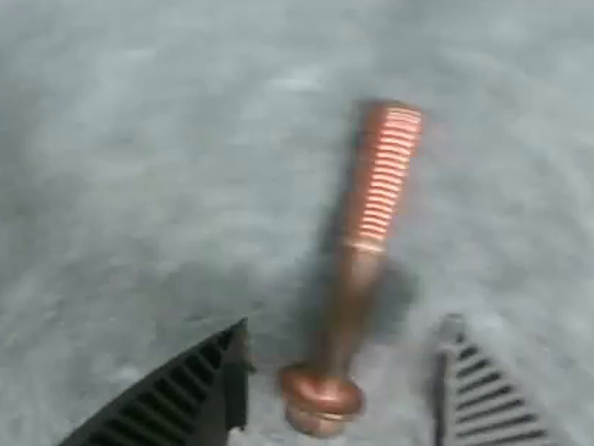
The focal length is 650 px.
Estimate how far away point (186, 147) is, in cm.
14.9
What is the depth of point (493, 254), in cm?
13.6
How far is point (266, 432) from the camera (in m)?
0.170
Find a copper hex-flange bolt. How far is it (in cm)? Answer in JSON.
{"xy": [323, 397], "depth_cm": 15.5}
